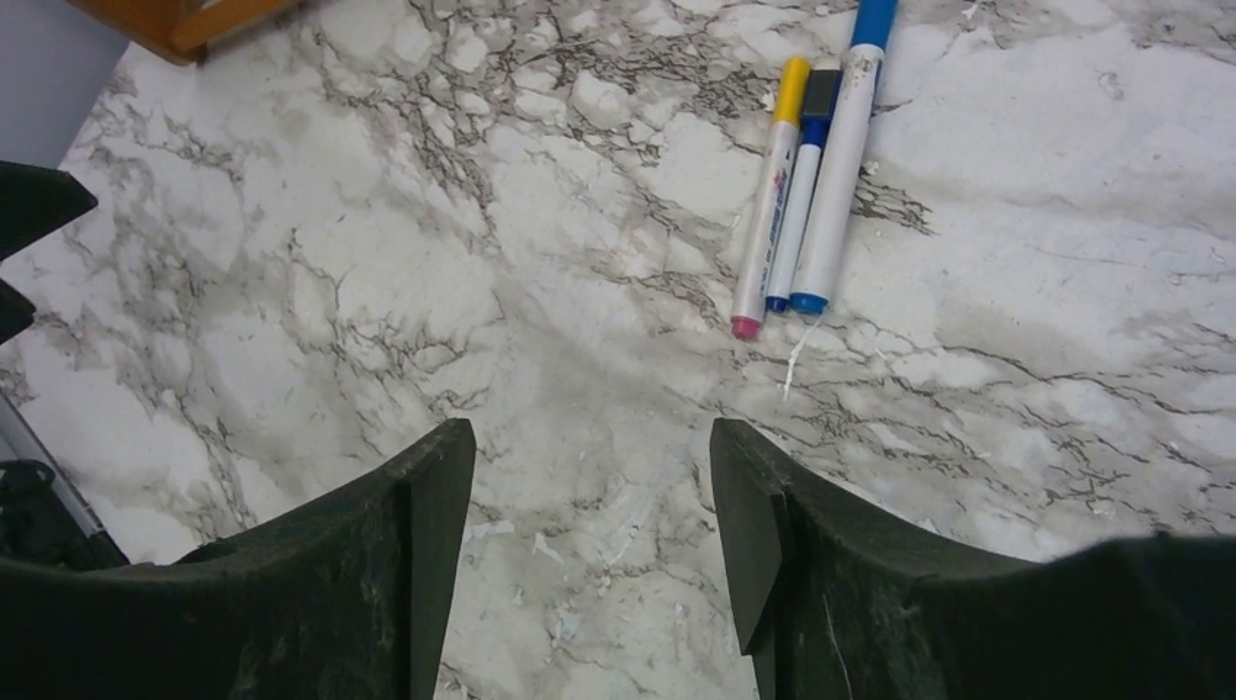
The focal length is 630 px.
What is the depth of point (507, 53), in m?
0.338
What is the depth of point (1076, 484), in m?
0.219
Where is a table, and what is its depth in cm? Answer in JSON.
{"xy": [365, 292], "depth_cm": 34.4}
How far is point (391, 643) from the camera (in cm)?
9.3
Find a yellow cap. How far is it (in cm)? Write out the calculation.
Location: (792, 88)
Endpoints: (785, 121), (799, 56)
Span in the image = sqrt((799 - 785)**2 + (121 - 56)**2) = 66 px
True span ~ 2.9 cm
Distance = focal length * true span / span in the image = 630 * 2.9 / 66 = 27.7 cm
